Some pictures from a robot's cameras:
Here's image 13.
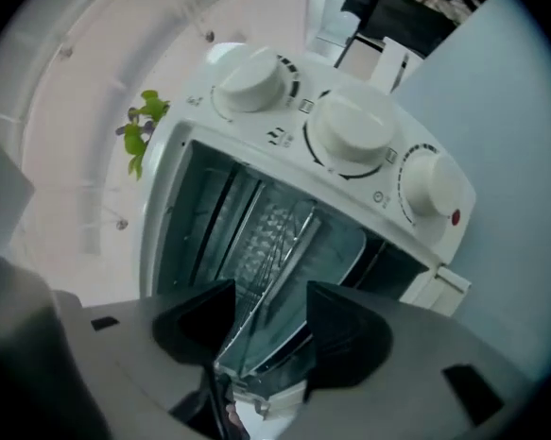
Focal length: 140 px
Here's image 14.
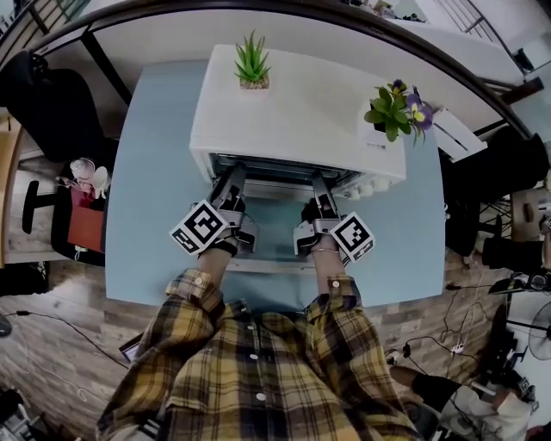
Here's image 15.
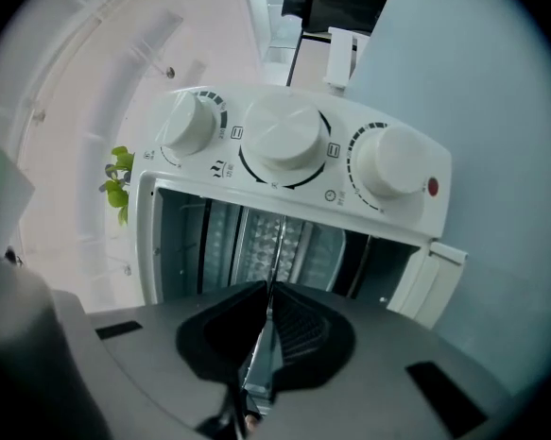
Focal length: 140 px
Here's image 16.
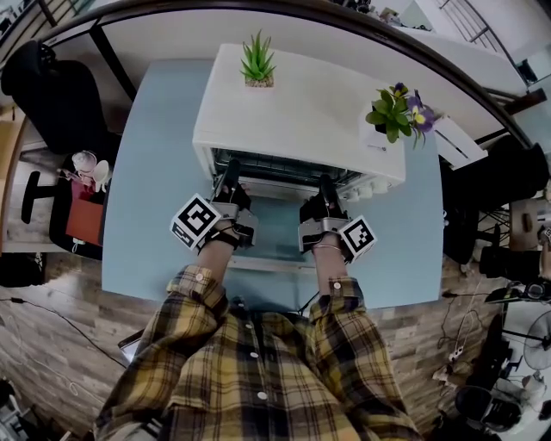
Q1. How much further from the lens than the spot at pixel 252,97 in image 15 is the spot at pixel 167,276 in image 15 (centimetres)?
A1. 5.3

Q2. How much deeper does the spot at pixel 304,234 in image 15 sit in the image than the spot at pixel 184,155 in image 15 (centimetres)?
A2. 24.5

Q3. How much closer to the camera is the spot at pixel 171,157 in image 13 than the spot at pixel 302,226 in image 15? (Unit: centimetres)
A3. 24.0

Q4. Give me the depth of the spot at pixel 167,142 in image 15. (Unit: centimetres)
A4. 6.1

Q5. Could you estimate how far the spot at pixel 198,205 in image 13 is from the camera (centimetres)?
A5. 14.5

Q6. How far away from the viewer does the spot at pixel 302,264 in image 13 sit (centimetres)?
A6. 33.2

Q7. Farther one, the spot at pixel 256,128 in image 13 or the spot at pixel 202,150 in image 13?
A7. spot at pixel 202,150 in image 13

